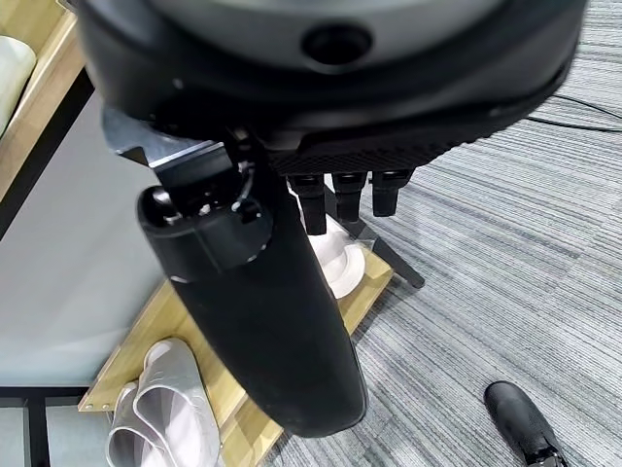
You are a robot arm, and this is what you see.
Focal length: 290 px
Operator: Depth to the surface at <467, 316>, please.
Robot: It's about 58.9 centimeters away.
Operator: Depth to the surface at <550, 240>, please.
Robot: It's about 56.4 centimeters away.
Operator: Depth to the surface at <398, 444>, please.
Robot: It's about 57.0 centimeters away.
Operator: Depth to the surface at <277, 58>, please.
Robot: It's about 4.3 centimeters away.
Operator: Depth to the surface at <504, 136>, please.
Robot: It's about 66.5 centimeters away.
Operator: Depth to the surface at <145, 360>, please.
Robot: It's about 56.5 centimeters away.
